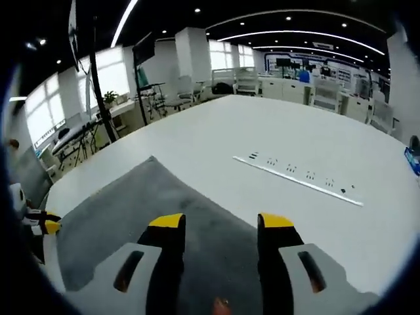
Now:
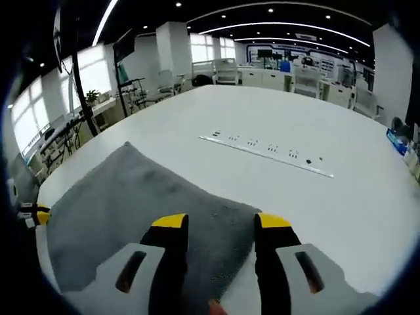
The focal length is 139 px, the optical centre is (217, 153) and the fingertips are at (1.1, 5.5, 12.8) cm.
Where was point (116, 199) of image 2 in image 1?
[135, 217]
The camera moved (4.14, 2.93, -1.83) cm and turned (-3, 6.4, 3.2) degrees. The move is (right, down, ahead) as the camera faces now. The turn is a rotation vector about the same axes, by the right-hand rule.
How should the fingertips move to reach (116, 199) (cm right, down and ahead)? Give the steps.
Same point in image 1: (135, 217)
Lens distortion: too large to triangulate
Depth ≈ 17.3 cm
Right of the camera ≈ -16.4 cm
Down from the camera ≈ 7.6 cm
Offset = (right, down, depth) − fingertips = (-16.4, 7.6, 17.3) − (1.1, 5.5, 12.8) = (-17.5, 2.1, 4.5) cm
Between the fingers? no
